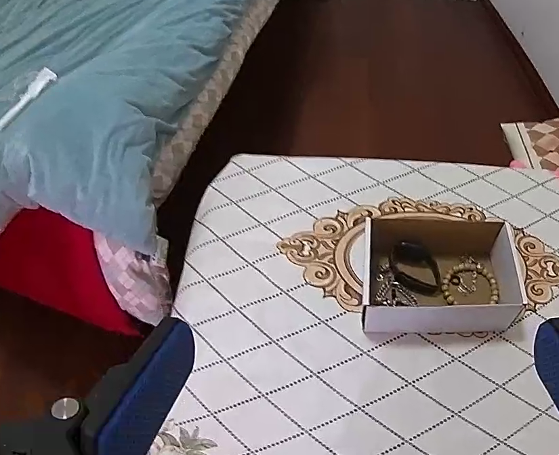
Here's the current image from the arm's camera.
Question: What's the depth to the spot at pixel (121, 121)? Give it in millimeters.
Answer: Approx. 562 mm.

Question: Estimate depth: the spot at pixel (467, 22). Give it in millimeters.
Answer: Approx. 1891 mm.

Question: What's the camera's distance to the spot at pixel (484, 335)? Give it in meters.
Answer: Approx. 0.439 m.

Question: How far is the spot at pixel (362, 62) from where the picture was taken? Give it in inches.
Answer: Approx. 64.9 in.

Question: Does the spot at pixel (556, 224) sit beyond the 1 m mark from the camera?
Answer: No.

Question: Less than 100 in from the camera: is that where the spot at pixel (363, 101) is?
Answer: Yes.

